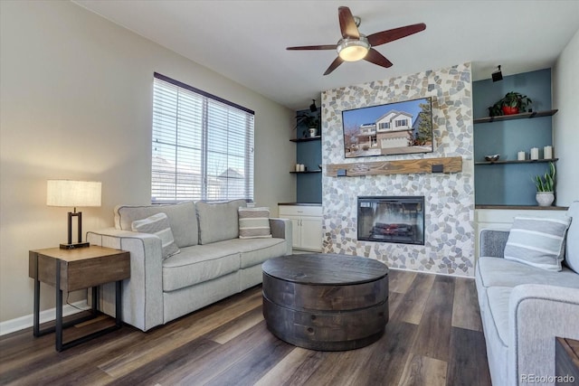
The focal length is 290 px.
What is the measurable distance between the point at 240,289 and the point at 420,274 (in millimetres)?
2368

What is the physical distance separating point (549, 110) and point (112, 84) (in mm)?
4965

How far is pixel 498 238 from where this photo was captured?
97.5 inches

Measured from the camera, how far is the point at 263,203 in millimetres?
4828

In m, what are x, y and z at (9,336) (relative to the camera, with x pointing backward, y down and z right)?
(-2.05, 1.01, -1.97)

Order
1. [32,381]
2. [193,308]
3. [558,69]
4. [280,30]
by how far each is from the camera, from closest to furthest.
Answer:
[32,381] → [193,308] → [280,30] → [558,69]

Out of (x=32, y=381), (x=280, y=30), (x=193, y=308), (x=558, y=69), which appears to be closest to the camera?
(x=32, y=381)

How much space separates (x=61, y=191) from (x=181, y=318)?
1.32 meters

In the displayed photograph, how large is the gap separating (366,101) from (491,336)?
3.62m

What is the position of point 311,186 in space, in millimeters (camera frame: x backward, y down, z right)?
(-5582, -121, 424)

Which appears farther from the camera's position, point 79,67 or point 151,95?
point 151,95

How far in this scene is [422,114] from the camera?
3893 mm

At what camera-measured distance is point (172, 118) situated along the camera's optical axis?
11.1 ft

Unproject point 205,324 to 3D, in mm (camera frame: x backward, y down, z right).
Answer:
(-2264, 1024, -649)

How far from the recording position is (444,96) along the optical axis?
3.81m

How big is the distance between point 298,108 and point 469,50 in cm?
289

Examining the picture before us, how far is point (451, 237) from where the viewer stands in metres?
3.75

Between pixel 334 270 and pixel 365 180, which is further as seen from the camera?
pixel 365 180

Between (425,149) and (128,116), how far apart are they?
140 inches

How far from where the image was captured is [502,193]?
13.1 feet

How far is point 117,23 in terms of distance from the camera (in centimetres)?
281

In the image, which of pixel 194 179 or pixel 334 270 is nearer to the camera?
pixel 334 270

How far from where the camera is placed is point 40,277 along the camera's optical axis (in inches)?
83.0
